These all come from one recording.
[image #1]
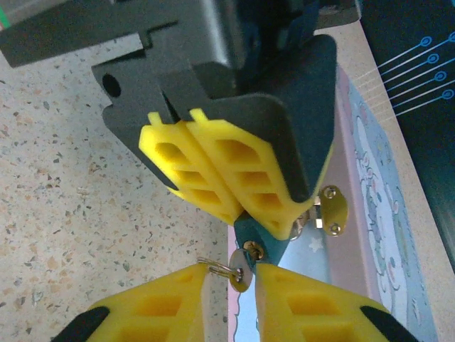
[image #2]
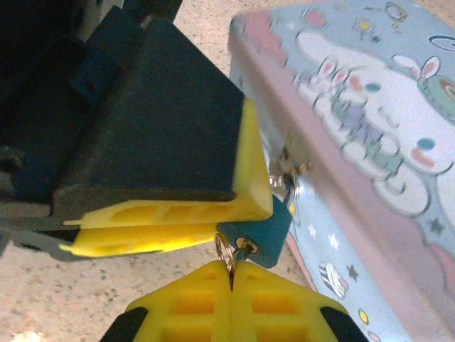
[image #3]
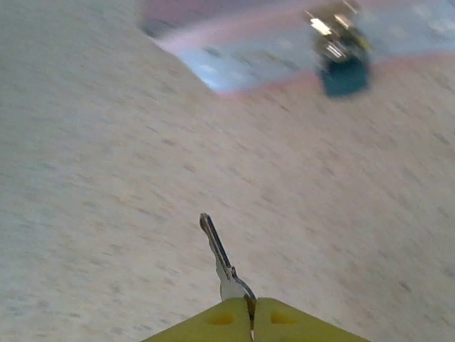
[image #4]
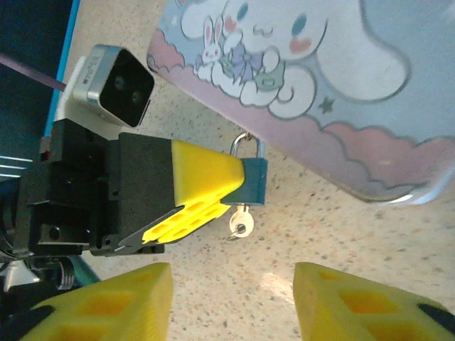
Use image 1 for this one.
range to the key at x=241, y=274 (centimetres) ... 9
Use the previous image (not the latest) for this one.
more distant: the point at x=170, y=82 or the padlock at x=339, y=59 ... point at x=170, y=82
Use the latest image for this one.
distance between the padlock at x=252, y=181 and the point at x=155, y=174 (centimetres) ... 5
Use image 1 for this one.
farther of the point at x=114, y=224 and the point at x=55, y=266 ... point at x=114, y=224
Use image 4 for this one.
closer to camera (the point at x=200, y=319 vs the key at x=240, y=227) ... key at x=240, y=227
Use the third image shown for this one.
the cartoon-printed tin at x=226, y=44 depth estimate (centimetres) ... 18
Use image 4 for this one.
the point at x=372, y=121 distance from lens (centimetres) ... 9
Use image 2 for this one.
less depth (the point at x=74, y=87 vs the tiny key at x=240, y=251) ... point at x=74, y=87
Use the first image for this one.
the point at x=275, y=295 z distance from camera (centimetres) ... 7
